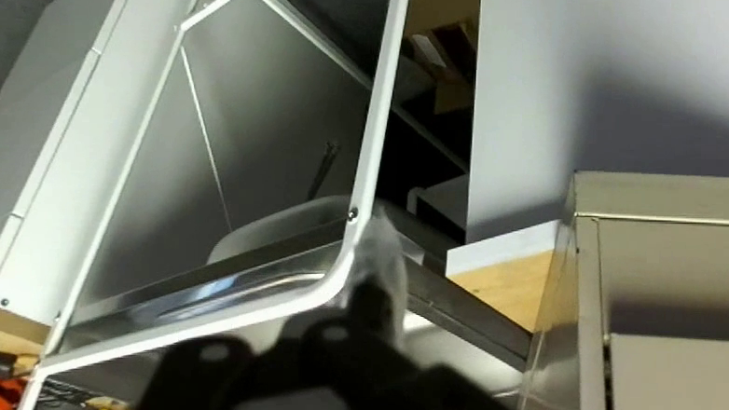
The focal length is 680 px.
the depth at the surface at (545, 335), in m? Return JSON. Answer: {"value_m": 0.576}
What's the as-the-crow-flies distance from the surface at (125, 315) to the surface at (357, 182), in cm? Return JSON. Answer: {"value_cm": 36.1}
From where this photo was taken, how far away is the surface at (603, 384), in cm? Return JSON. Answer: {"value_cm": 37.3}
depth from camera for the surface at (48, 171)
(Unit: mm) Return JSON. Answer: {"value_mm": 971}
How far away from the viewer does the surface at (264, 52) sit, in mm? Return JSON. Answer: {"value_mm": 1319}
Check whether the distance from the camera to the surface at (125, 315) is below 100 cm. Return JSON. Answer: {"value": true}
